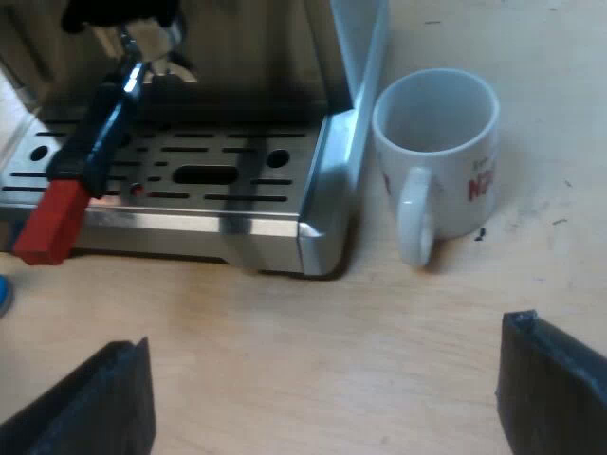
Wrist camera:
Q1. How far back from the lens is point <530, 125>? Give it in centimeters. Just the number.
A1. 48.3

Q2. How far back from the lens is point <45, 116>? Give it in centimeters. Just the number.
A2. 53.7

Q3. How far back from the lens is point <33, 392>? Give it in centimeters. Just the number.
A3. 43.9

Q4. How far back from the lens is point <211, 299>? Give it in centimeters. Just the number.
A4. 45.2

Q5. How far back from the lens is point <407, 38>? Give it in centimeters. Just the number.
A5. 58.3

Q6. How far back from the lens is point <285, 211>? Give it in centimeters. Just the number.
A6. 41.0

